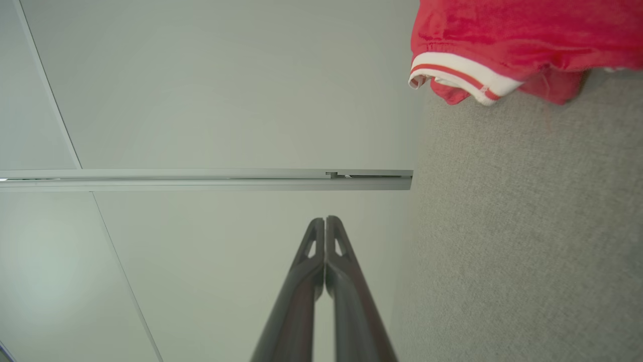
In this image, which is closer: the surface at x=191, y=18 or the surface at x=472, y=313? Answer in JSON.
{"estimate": "surface at x=472, y=313"}
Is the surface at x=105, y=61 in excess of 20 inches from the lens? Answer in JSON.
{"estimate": true}
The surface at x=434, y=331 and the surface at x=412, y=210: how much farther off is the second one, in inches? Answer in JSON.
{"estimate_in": 3.7}
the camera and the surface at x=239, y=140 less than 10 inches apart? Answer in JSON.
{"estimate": false}
